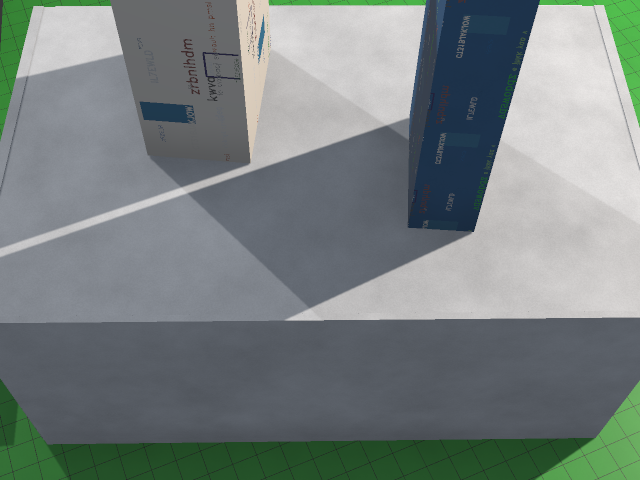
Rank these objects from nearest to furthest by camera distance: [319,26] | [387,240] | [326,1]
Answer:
[387,240], [319,26], [326,1]

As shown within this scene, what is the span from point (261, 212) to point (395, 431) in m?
0.194

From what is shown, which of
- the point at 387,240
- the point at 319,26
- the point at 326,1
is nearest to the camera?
the point at 387,240

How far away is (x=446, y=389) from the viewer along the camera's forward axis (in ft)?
1.738

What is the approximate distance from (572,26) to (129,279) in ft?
1.110

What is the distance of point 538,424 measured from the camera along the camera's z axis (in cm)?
58.0

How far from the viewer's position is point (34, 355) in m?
0.481

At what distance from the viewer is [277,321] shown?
453mm

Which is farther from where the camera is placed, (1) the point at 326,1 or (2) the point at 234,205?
(1) the point at 326,1

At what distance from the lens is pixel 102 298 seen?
0.458 metres

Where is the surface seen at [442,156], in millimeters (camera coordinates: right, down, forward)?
(61, -42, 431)

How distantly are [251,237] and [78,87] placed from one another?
160 millimetres

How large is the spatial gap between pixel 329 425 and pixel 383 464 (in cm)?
5.0

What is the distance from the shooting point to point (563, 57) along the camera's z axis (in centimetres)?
56.3

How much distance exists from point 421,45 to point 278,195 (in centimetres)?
11.6

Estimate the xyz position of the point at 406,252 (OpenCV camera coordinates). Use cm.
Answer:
(4.8, 0.7, 47.7)

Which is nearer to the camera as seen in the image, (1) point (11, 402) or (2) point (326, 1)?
(1) point (11, 402)

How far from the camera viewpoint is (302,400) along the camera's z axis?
0.540 meters

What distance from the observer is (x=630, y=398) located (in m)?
0.620

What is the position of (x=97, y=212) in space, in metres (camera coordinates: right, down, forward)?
(-0.126, -0.016, 0.489)

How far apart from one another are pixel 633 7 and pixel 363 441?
527 millimetres

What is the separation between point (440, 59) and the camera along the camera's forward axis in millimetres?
377
